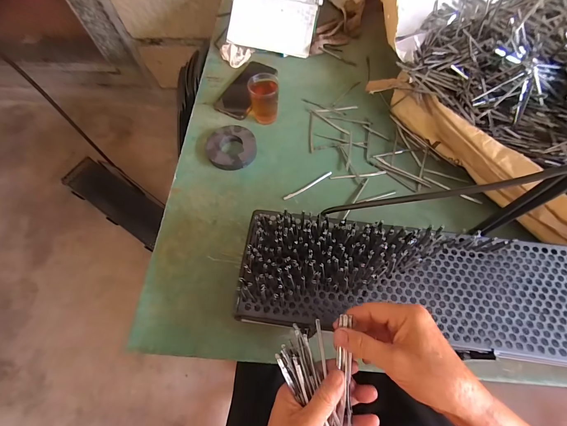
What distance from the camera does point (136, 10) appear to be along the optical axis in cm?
102.2

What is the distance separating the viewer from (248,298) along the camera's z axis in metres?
0.34

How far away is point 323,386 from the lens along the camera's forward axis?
263mm

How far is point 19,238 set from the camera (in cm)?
110.3

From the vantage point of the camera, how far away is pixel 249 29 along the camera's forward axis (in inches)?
25.87

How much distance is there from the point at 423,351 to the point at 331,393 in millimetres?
94

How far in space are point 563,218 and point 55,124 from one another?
1.96 m

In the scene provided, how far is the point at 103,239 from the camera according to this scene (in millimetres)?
1103

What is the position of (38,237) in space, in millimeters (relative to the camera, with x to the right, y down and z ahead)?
(-1007, 102, 1120)

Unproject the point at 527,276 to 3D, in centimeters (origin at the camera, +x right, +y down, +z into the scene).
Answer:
(31.3, 8.1, 35.0)

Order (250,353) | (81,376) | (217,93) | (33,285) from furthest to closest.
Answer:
(33,285)
(81,376)
(217,93)
(250,353)

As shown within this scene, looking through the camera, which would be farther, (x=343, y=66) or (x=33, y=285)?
(x=33, y=285)

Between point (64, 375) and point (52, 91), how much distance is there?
1204 millimetres

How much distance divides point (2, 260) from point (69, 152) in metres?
0.58

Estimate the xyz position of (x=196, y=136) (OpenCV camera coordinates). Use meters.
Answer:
(-0.178, -0.156, 0.561)

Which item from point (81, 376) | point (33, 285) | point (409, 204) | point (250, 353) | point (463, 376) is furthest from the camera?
point (33, 285)

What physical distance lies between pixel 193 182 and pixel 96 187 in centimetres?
98.3

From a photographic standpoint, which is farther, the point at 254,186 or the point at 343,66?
the point at 343,66

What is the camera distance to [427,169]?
51.4cm

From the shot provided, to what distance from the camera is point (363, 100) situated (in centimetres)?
59.1

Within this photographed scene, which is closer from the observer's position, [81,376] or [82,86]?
[81,376]

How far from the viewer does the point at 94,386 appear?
90.1 centimetres

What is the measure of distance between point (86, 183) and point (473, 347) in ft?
4.68
